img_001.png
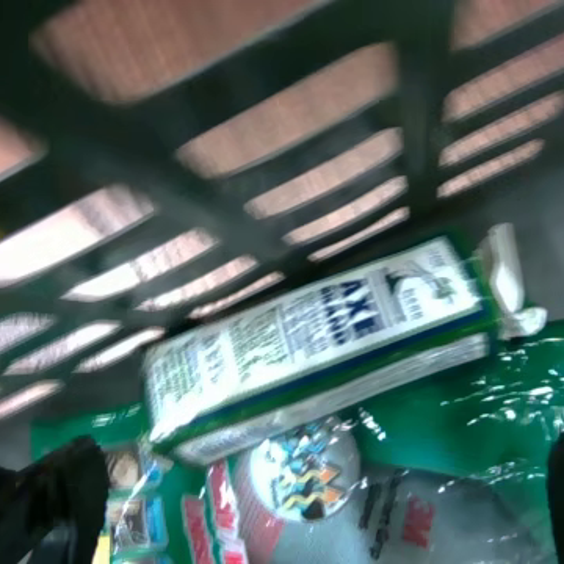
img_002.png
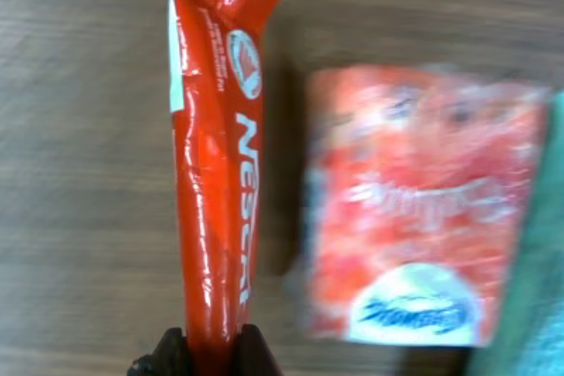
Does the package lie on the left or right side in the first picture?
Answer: right
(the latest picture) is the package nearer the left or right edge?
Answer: right
